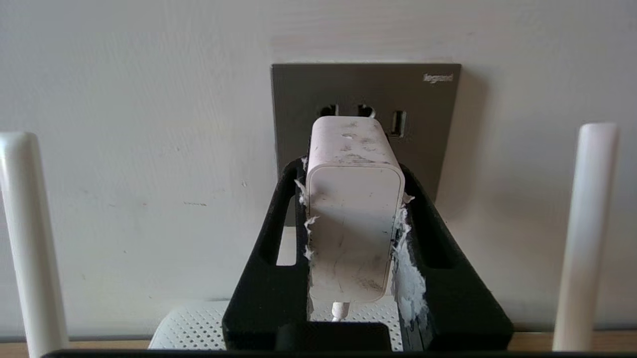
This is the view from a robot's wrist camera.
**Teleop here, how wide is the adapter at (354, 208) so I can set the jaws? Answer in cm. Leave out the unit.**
3

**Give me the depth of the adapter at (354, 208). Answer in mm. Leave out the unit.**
99

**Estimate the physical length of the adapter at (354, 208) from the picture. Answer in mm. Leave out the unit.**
70

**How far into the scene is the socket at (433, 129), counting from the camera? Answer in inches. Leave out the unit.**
6

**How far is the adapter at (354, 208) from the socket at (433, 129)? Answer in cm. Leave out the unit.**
8

